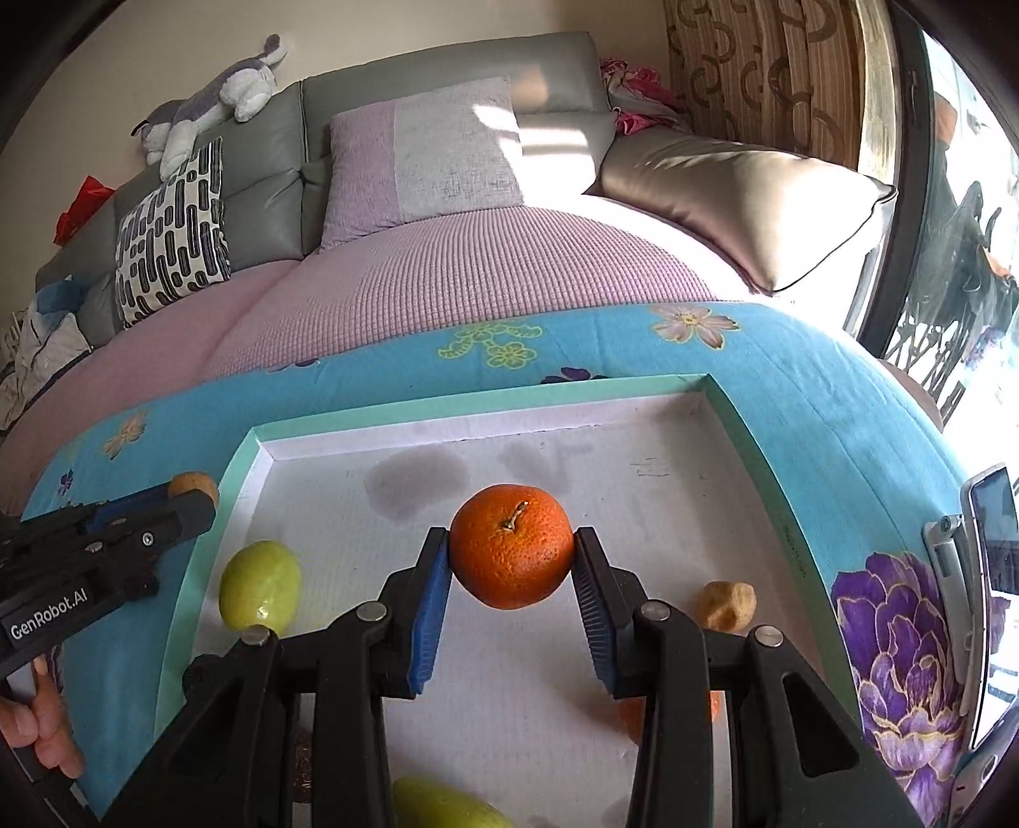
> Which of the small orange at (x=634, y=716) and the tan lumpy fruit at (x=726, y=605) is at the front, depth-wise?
The small orange.
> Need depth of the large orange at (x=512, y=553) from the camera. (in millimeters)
103mm.
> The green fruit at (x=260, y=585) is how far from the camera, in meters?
0.134m.
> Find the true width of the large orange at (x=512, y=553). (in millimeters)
36mm.
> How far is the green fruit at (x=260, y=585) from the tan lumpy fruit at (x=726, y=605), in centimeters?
19.0cm.
